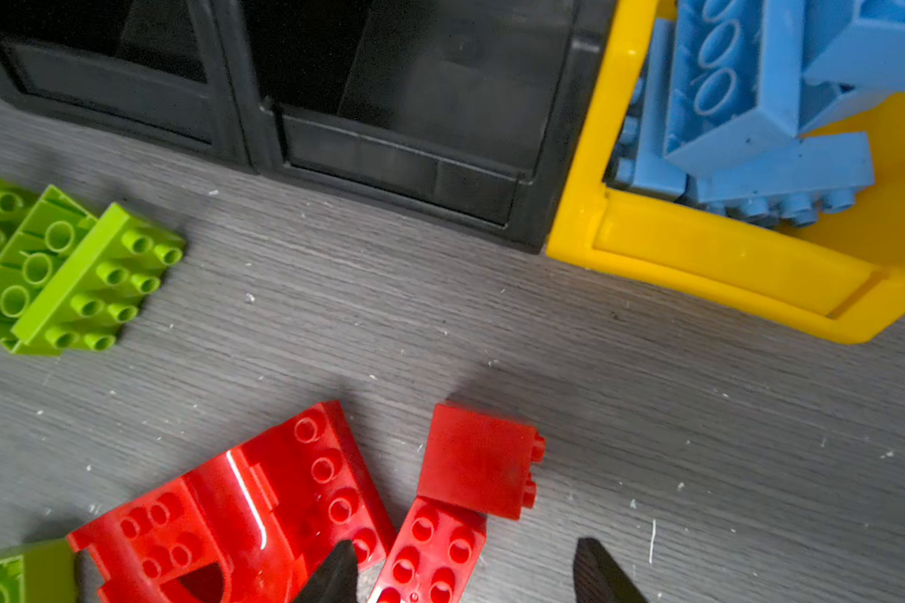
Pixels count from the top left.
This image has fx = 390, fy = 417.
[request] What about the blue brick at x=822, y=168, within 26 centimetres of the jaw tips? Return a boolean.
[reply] True
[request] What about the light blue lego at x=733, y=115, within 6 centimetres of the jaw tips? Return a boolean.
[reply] False
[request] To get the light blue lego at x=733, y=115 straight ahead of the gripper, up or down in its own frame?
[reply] Up
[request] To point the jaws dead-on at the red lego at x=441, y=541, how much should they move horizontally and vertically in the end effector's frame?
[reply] Left: 1.5 centimetres; down: 4.8 centimetres
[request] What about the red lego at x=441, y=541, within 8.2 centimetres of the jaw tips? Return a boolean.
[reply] True
